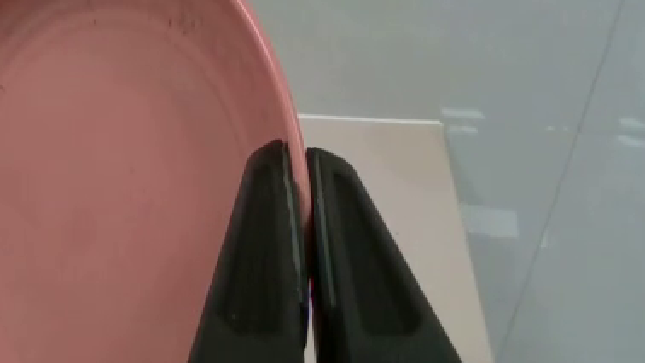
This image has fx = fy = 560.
The pink plate at (70, 190) or point (557, 50), farther from camera?
point (557, 50)

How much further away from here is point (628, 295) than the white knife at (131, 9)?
no white knife visible

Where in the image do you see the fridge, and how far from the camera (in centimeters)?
fridge not visible

